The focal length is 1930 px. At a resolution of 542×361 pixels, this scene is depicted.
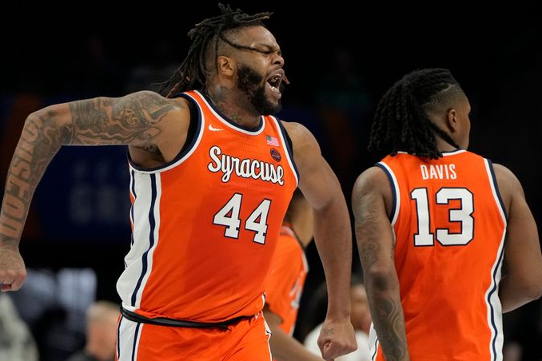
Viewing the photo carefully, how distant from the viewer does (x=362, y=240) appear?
777cm

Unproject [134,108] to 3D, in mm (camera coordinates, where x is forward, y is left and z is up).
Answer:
(7203, 510, 271)

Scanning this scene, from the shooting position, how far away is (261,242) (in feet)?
25.6

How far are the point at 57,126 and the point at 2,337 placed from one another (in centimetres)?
1089

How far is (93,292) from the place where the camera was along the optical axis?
21.8 m

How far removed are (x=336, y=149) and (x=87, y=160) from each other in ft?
9.15

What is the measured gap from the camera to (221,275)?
764 centimetres

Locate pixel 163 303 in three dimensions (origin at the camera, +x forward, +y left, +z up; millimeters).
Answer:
(7631, 426, -486)

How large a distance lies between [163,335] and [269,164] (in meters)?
0.83

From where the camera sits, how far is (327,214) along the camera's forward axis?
8.60 meters

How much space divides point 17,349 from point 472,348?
33.5ft

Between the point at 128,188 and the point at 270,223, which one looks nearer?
the point at 270,223

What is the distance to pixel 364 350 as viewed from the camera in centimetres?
1344

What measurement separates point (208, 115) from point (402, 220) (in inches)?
35.4

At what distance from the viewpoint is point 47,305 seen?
22.4 m

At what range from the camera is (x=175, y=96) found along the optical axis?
806 cm

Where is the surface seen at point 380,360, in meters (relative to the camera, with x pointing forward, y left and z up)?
(7.91, -0.45, -0.74)

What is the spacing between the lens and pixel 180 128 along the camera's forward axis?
7419 millimetres

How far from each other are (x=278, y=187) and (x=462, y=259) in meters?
0.80

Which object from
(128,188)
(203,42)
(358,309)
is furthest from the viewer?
(128,188)

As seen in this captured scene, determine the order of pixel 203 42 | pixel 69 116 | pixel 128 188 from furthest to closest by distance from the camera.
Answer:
pixel 128 188, pixel 203 42, pixel 69 116

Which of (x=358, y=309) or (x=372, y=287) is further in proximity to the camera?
(x=358, y=309)
